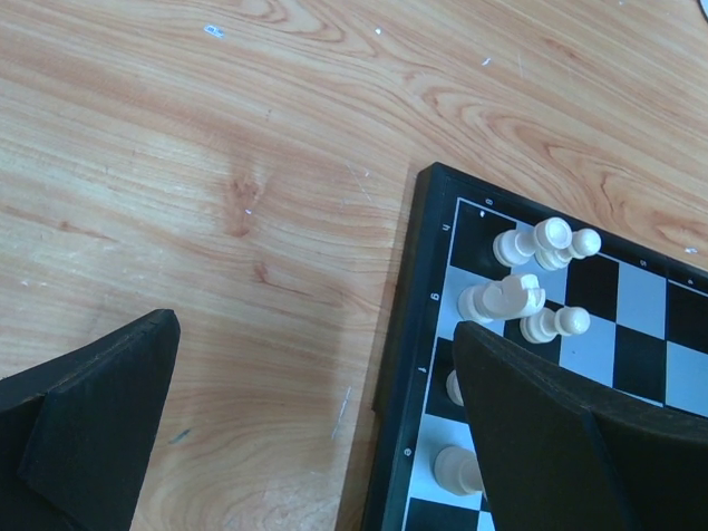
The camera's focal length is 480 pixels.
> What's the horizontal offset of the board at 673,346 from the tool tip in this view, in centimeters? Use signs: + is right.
+17.9
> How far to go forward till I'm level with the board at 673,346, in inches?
1.8
